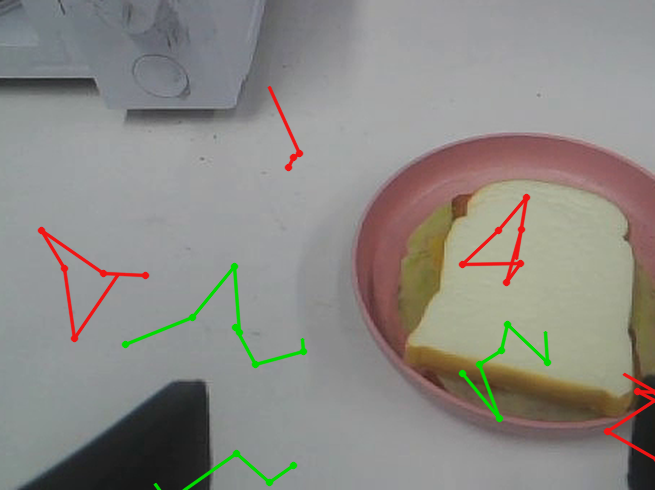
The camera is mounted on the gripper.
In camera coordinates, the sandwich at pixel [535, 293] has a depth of 37.5 centimetres.
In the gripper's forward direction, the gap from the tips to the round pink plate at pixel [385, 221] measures 32.7 centimetres.
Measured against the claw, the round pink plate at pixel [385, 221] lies left.
